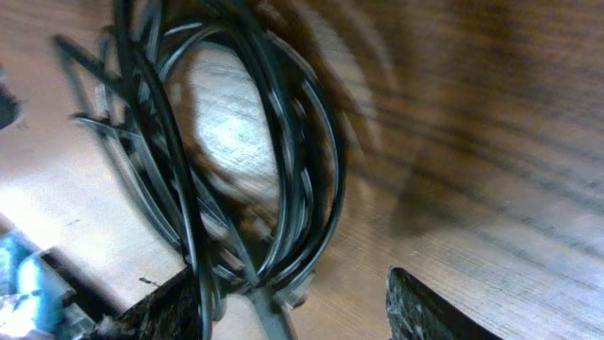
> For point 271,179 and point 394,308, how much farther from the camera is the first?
0.040 meters
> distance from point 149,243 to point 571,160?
0.250 meters
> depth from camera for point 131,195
0.215 meters
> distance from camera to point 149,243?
0.235 meters
